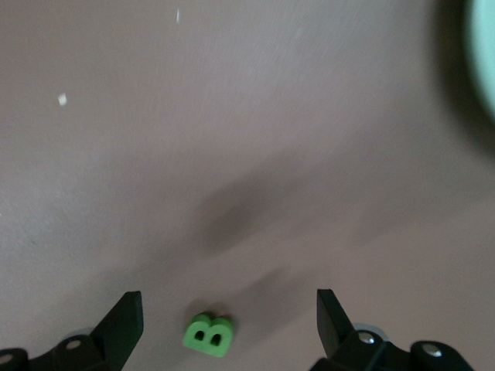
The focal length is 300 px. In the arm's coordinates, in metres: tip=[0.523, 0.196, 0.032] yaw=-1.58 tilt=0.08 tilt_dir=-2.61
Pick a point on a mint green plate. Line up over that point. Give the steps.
Mint green plate: pixel (480, 32)
Going straight down, the gripper lands at: (230, 265)
Gap right in the picture ≈ 0.137 m
Gap up in the picture ≈ 0.138 m
Picture right, in the arm's axes = (cos(yaw), sin(yaw)) = (cos(-1.58), sin(-1.58)) = (-0.009, -1.000)
Picture up, in the arm's axes = (-sin(yaw), cos(yaw)) = (1.000, -0.009)
Move = gap right × picture right + gap up × picture up = 0.137 × (-0.009, -1.000) + 0.138 × (1.000, -0.009) = (0.137, -0.138) m
Target = tip + move = (0.523, 0.196) + (0.137, -0.138) = (0.660, 0.058) m
Length of the move = √(0.137² + (-0.138)²) = 0.194 m
Already lined up (within 0.02 m)? 0.194 ≥ 0.02, so no
